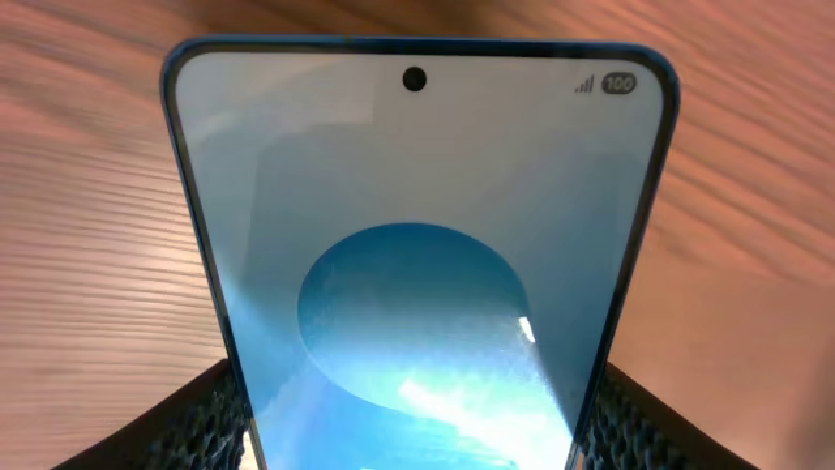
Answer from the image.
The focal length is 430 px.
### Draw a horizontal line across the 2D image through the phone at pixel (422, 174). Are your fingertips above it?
no

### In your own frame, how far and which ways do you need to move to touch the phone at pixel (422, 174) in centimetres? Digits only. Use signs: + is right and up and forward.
0.1, 5.2, -0.8

